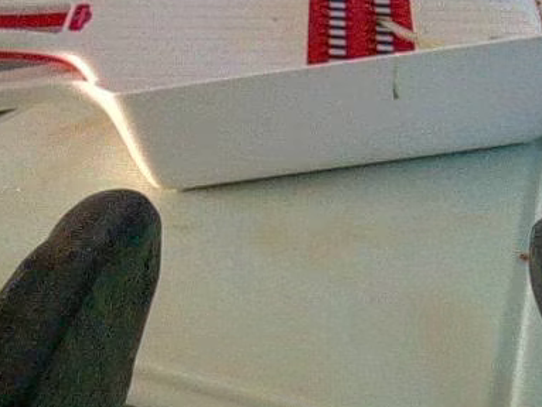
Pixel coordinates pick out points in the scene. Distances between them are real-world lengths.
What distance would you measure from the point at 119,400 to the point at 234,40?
19.5cm

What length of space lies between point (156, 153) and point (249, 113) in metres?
0.043

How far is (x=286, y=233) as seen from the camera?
20.7cm

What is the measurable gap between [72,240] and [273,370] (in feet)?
0.287

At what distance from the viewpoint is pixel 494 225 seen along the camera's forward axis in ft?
0.625

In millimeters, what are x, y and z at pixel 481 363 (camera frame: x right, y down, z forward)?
(53, 40, 141)

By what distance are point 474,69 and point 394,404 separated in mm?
128

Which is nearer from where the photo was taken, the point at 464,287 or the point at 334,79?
the point at 464,287

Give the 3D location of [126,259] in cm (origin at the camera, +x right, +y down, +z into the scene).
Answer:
(-2.1, 0.8, 8.6)

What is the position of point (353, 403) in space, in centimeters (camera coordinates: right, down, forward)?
(2.0, 4.9, 14.0)

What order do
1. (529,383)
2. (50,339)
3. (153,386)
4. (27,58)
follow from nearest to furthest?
(50,339) < (529,383) < (153,386) < (27,58)

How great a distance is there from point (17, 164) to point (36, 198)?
0.046 meters

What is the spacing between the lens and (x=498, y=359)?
14.1 cm

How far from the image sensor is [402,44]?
0.249m

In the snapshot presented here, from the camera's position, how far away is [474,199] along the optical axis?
0.673 ft

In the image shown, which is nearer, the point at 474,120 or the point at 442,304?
the point at 442,304

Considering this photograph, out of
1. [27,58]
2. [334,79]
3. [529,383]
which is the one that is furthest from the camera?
[27,58]

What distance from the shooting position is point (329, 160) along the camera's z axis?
22.9 cm

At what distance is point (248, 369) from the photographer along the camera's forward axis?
0.156 m

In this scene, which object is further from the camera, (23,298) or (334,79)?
(334,79)

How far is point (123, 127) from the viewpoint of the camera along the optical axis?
230mm

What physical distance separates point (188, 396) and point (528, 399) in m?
0.084

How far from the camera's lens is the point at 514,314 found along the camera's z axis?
0.153m
